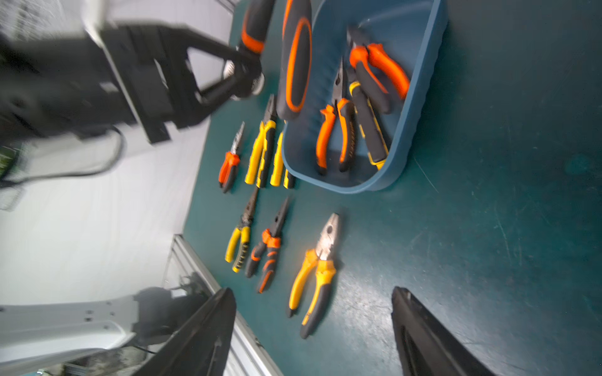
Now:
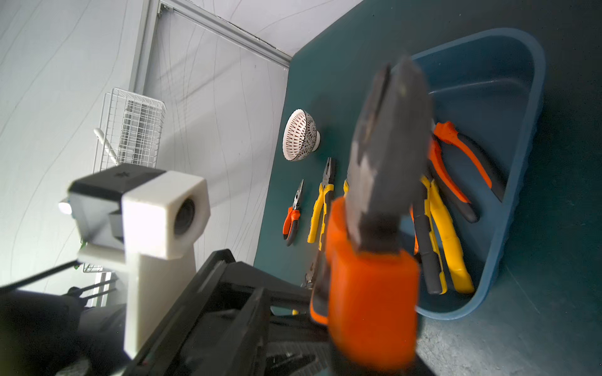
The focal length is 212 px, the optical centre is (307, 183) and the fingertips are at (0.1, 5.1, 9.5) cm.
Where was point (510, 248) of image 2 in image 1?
[418, 141]
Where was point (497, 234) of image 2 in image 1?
[402, 115]
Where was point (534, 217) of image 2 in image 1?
[435, 112]
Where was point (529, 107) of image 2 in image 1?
[430, 17]
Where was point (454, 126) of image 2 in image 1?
[383, 46]
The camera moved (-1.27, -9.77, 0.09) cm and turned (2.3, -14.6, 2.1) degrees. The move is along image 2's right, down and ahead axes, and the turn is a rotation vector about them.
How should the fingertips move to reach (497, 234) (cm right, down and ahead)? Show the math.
Match in image 1: (402, 115)
Lens distortion: small
Corrected for the turn = (402, 115) rotated by (-2.3, 14.6, -2.1) degrees = (472, 109)
Disparity in y = 109 - 234 = -125 px
Pixels from centre = 109 - 183 = -74 px
Depth = (focal length * move down - pixels from centre * move ahead) / disparity = (212 * (-9.77) - (-74) * 0.09) / (-125) = (-2071.24 - (-6.66)) / (-125) = -2064.58 / (-125) = 16.5 cm
Right of the camera ≈ 14.9 cm
Down from the camera ≈ 3.8 cm
Offset = (right, down, depth) - fingertips = (14.9, 3.8, 16.5) - (0.1, 5.1, 9.5) = (14.8, -1.3, 7.0) cm
Would the fingertips close on that exact spot? no
